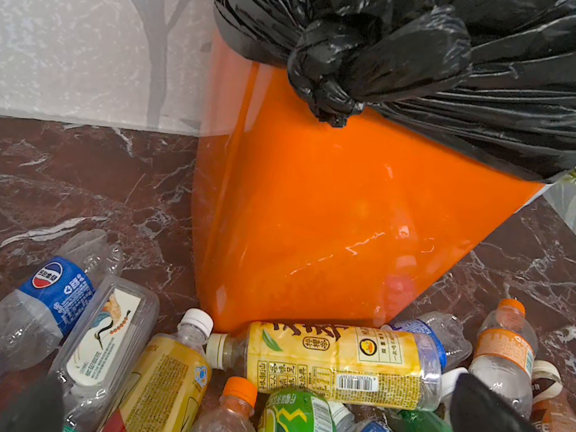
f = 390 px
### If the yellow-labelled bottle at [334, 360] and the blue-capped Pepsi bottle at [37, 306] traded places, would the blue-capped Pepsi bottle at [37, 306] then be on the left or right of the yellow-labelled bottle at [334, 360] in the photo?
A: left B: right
B

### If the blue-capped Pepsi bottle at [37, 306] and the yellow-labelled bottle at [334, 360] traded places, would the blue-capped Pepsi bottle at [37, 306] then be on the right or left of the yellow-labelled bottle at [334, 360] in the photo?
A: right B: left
A

